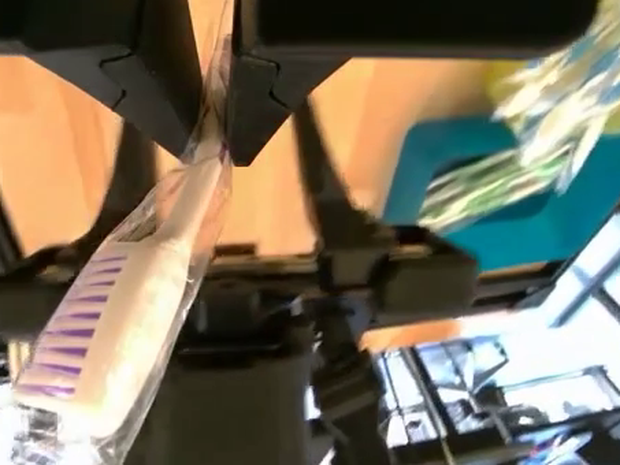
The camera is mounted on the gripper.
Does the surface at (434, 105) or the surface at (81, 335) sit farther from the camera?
The surface at (434, 105).
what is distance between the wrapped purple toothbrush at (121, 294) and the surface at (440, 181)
~18.7 inches.
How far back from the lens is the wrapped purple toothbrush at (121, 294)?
~2.9 inches.
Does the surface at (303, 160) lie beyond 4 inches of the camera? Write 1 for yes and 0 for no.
1
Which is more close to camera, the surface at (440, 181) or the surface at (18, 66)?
The surface at (18, 66).
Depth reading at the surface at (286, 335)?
~6.1 inches.
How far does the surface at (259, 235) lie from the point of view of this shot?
~19.7 inches.
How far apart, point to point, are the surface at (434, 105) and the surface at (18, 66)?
~14.3 inches.
